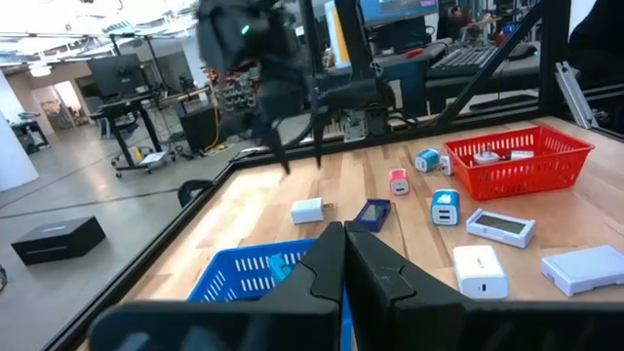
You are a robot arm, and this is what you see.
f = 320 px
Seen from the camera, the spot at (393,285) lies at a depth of 6.3 cm.
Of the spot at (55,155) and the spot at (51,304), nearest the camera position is the spot at (51,304).
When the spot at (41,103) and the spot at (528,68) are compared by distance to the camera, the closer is the spot at (528,68).
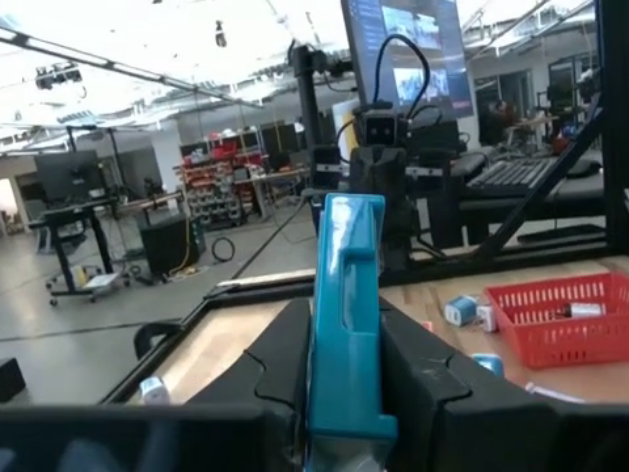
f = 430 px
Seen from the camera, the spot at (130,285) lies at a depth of 419.7 cm.
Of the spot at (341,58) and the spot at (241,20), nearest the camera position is the spot at (341,58).
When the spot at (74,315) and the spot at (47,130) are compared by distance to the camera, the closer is the spot at (74,315).
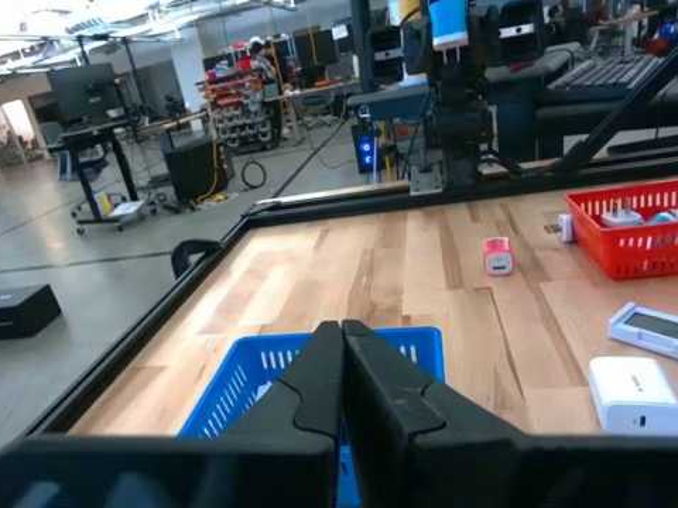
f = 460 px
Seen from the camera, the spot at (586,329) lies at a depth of 38.6 cm.
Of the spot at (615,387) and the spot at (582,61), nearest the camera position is the spot at (615,387).
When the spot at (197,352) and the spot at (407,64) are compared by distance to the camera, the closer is the spot at (197,352).
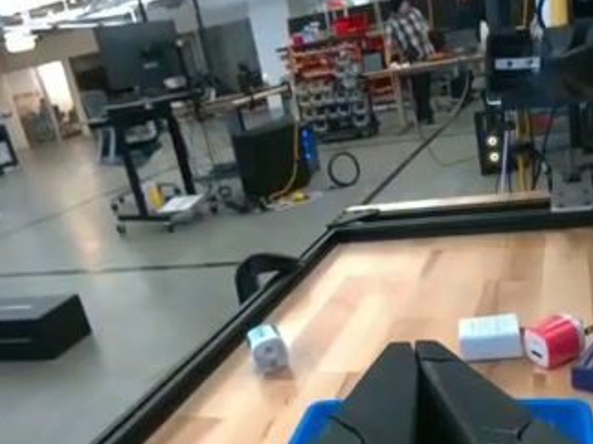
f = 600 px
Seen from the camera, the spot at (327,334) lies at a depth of 55.6 cm.
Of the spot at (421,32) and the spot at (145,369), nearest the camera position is the spot at (145,369).
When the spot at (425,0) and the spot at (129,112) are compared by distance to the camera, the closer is the spot at (129,112).
